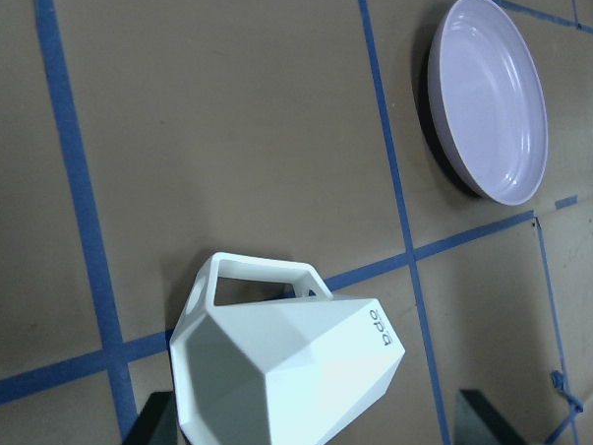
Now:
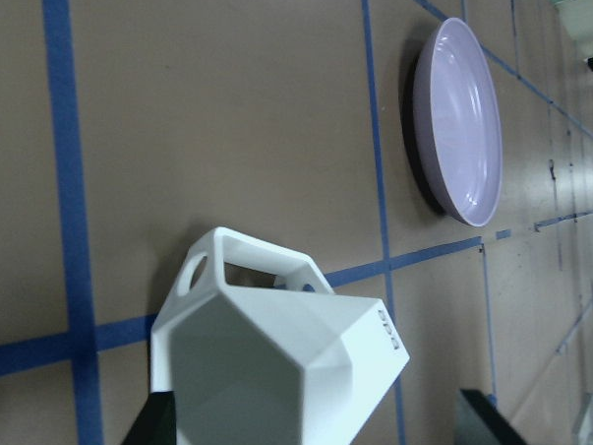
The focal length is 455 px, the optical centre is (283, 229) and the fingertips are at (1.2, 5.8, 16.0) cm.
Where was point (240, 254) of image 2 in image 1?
[241, 271]
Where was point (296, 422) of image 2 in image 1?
[263, 418]
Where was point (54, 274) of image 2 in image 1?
[86, 306]
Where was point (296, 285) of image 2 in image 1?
[302, 291]
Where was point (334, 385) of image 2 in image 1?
[301, 385]
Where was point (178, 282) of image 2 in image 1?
[188, 301]
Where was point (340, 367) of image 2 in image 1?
[307, 369]
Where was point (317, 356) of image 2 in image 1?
[281, 363]
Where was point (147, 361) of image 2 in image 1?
[170, 368]
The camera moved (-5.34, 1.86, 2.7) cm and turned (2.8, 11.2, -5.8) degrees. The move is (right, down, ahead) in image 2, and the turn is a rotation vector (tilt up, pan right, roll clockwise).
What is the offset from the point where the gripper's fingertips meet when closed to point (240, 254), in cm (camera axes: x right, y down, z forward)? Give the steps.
Match in image 1: (241, 271)
Lens distortion: small
Corrected for the turn = (241, 271) rotated by (-2.8, -11.2, 5.8) degrees = (143, 286)
Disparity in x = 143 - 240 = -97 px
Pixels from centre = 143 - 283 = -140 px
Depth = (focal length × move right - pixels from centre × move ahead) / disparity = (455 × (-5.34) - (-140) × 2.7) / (-97) = (-2429.7 - (-378)) / (-97) = -2051.7 / (-97) = 21.2 cm
Right of the camera = (x - centre x) × depth / focal length = (240 - 283) × 21.2 / 455 = -2.0 cm
Down from the camera = (y - centre y) × depth / focal length = (254 - 229) × 21.2 / 455 = 1.2 cm
From the fingertips = (right, down, depth) - fingertips = (-2.0, 1.2, 21.2) - (1.2, 5.8, 16.0) = (-3.2, -4.6, 5.2) cm
Between the fingers? no
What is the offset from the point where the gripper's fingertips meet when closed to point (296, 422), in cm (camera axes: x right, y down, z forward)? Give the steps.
Match in image 1: (263, 418)
Lens distortion: small
Corrected for the turn = (263, 418) rotated by (-2.8, -11.2, 5.8) degrees = (149, 444)
Disparity in x = 149 - 296 = -147 px
Pixels from centre = 149 - 283 = -134 px
Depth = (focal length × move right - pixels from centre × move ahead) / disparity = (455 × (-5.34) - (-134) × 2.7) / (-147) = (-2429.7 - (-361.8)) / (-147) = -2067.9 / (-147) = 14.1 cm
Right of the camera = (x - centre x) × depth / focal length = (296 - 283) × 14.1 / 455 = 0.4 cm
Down from the camera = (y - centre y) × depth / focal length = (422 - 229) × 14.1 / 455 = 6.0 cm
From the fingertips = (right, down, depth) - fingertips = (0.4, 6.0, 14.1) - (1.2, 5.8, 16.0) = (-0.8, 0.2, -1.9) cm
Between the fingers? yes
